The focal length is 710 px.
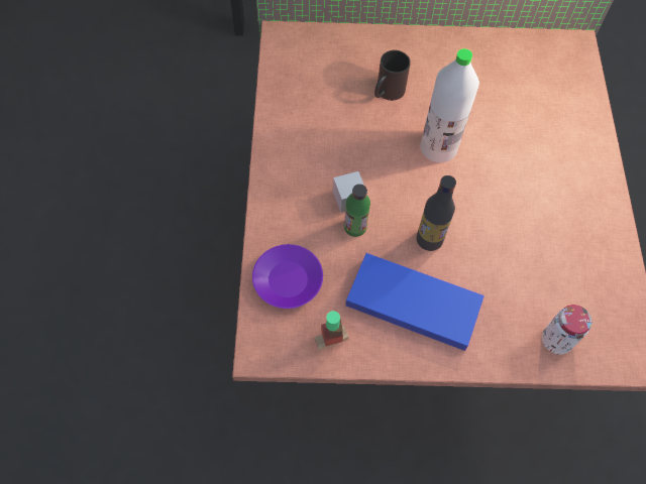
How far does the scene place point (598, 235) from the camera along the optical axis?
1554 mm

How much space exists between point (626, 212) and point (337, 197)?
0.650 meters

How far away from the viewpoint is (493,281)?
149.7 cm

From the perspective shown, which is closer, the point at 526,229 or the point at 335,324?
the point at 335,324

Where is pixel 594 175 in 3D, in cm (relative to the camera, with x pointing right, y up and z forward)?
(62.5, 15.2, 162.7)

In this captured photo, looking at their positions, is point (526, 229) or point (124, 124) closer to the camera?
point (526, 229)

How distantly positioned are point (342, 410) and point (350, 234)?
2.170 ft

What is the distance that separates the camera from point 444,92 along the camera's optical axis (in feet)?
4.706

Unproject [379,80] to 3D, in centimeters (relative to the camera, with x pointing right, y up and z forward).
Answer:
(13.0, 37.7, 164.2)

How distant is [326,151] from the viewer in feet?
5.397

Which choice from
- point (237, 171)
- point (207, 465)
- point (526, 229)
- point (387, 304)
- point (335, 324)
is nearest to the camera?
point (335, 324)

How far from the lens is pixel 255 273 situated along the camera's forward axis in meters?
1.474

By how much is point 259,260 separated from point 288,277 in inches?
2.74

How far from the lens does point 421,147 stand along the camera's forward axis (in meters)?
1.645

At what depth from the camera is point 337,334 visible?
137.1cm

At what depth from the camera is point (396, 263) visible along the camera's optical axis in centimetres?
147.9

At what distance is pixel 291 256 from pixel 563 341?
22.62 inches
